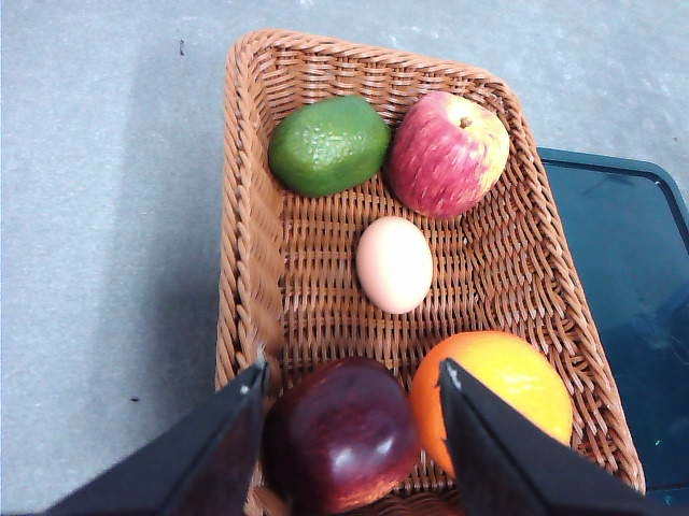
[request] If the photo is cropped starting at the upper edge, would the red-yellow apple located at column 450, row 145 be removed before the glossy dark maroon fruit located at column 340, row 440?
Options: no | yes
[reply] yes
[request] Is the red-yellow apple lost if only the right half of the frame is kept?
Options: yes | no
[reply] no
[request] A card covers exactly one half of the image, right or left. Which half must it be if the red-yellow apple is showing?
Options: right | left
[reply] left
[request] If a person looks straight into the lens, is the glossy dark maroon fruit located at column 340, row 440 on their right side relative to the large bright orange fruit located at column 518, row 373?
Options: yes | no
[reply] yes
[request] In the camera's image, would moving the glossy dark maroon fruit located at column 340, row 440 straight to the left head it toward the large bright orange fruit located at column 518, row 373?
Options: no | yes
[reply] no
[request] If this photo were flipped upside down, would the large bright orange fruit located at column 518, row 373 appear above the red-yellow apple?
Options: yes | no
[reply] yes
